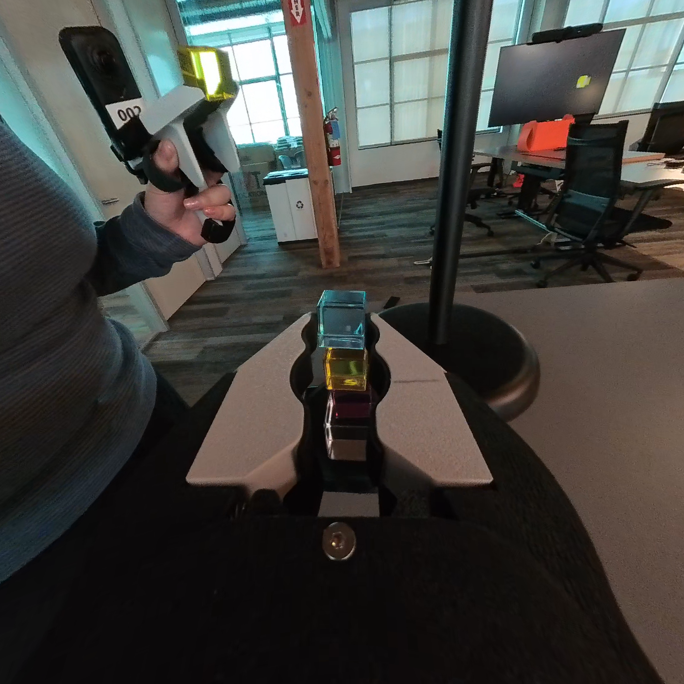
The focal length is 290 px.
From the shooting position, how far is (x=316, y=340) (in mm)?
127

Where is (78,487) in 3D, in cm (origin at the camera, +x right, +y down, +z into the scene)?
(-23.0, 12.7, 25.0)

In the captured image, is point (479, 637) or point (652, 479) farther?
point (652, 479)

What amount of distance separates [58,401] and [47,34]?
8.540 feet

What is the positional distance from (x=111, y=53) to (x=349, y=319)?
0.359 m

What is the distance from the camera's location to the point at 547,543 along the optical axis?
0.175ft

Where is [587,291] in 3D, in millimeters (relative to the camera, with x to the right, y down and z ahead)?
(430, -89, 502)

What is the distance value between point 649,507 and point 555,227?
253.2 cm

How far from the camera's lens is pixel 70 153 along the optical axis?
1.592m

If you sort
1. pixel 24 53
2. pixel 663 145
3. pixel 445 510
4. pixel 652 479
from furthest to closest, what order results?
1. pixel 663 145
2. pixel 24 53
3. pixel 652 479
4. pixel 445 510

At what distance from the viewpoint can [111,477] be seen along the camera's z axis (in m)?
0.285

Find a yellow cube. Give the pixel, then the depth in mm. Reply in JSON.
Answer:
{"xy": [346, 368], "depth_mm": 162}

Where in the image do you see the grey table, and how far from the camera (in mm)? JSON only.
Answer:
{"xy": [599, 425], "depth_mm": 293}

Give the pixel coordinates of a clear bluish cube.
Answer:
(341, 318)

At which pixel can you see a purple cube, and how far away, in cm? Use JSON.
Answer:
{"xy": [350, 403], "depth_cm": 17.0}

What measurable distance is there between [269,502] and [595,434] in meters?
0.356

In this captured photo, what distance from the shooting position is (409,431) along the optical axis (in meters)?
0.075

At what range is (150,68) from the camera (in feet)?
7.406

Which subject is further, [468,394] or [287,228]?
[287,228]

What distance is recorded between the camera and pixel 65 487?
9.41 inches

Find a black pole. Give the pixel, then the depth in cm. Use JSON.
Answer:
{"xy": [449, 185], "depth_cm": 27.2}

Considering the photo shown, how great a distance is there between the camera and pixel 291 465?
7.0cm
